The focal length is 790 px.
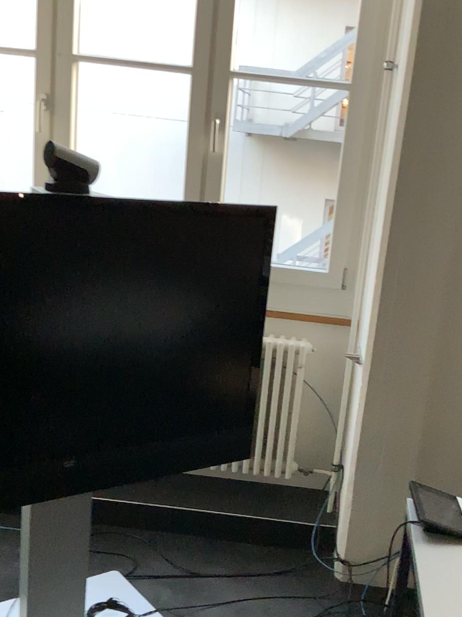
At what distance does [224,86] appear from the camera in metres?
3.18

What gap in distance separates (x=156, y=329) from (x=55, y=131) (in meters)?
1.35

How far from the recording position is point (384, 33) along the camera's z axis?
2940mm

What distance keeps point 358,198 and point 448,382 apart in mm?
835

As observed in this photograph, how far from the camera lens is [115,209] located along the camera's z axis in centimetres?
215

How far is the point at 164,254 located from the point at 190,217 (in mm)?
139

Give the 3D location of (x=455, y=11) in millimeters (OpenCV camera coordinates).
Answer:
(708, -934, 2518)

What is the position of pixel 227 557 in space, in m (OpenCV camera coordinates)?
(-0.01, 0.97, 3.06)

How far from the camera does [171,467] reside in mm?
2430

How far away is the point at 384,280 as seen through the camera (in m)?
2.71

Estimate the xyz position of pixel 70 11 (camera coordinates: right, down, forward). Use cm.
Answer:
(-63, -116, 322)

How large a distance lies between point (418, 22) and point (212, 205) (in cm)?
93

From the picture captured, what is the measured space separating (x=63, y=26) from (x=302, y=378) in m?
1.69

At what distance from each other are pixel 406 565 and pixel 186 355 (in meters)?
0.88

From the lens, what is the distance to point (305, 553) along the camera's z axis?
3110mm

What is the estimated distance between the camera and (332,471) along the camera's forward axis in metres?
3.41

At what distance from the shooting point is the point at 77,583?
2362mm

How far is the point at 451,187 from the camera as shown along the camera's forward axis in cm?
262

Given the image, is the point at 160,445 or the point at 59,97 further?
the point at 59,97
